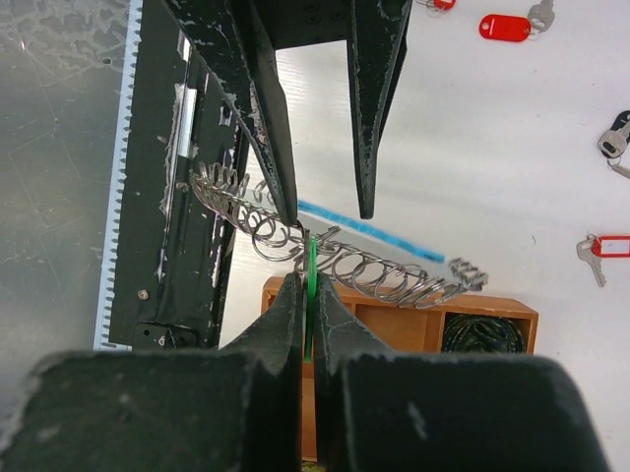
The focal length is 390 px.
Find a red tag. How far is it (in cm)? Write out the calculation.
Location: (495, 27)
Edge pixels: (479, 25), (529, 30)
Size in pixels = √((529 - 479)² + (30 - 25)²) = 50 px
True size ≈ 4.8 cm
Depth = focal length × true size / size in pixels = 390 × 4.8 / 50 = 37.4 cm
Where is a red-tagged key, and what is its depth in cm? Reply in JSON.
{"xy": [606, 246], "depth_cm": 38.9}
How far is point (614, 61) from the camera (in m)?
0.37
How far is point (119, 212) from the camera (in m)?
0.41
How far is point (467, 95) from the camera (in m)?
0.38
